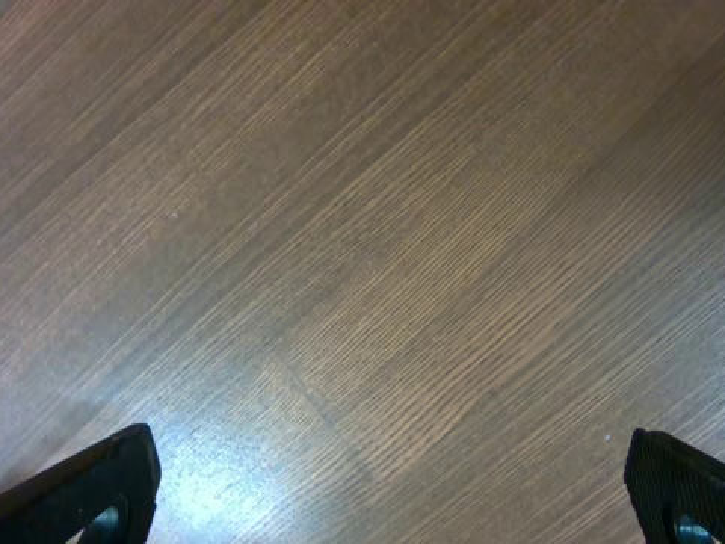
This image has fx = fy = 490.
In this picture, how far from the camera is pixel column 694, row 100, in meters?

About 0.251 m from the camera.

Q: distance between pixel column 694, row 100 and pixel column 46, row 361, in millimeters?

417 mm

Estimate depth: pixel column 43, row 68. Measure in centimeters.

I'd say 33.7 cm.

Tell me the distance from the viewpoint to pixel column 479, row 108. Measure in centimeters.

Approximately 27.5 cm.

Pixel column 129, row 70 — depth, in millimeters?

About 324 mm.

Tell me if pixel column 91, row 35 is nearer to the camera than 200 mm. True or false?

False

